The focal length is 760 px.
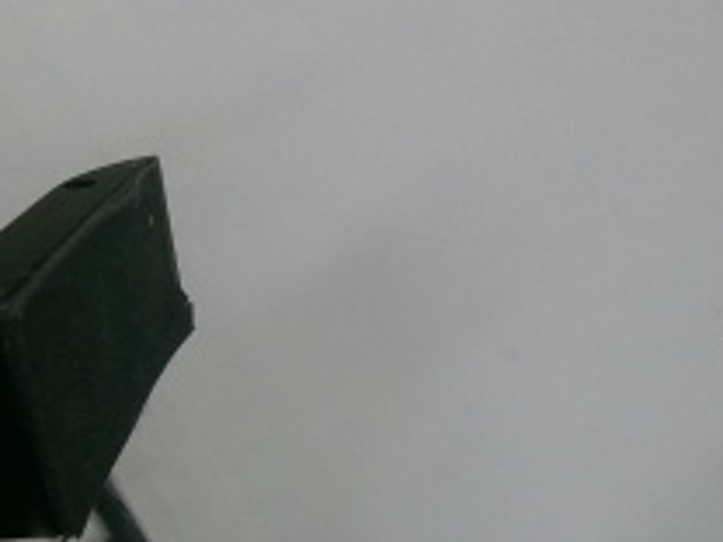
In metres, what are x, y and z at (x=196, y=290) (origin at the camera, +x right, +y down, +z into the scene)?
(-0.046, 0.005, 0.216)

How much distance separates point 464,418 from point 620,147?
4.68 inches

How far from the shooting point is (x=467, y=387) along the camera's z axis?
0.211 m

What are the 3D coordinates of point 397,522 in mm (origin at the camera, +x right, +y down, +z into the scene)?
(10, 64, 192)

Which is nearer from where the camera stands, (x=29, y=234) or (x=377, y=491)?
(x=29, y=234)

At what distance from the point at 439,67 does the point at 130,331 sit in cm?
20.1

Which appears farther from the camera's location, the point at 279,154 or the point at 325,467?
the point at 279,154

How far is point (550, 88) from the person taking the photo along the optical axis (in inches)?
10.65

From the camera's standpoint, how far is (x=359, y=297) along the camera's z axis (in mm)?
221

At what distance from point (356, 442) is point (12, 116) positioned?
0.144m

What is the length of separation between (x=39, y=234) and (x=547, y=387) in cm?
16.2

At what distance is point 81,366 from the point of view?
0.082 meters

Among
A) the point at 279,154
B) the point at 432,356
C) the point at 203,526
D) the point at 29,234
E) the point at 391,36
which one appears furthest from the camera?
the point at 391,36

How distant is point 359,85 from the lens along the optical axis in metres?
0.259

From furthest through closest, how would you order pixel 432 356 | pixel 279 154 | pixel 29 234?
pixel 279 154 → pixel 432 356 → pixel 29 234

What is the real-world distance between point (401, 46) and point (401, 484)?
0.509 feet

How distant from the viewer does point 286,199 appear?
23.4 cm

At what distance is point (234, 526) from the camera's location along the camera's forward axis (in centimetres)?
18.7

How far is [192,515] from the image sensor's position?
187mm

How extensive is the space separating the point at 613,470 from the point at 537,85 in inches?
5.49

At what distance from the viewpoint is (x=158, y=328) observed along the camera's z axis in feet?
0.326

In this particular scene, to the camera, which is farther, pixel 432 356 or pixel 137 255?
pixel 432 356

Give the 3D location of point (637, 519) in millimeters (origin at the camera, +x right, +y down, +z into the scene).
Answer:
(75, 68, 200)
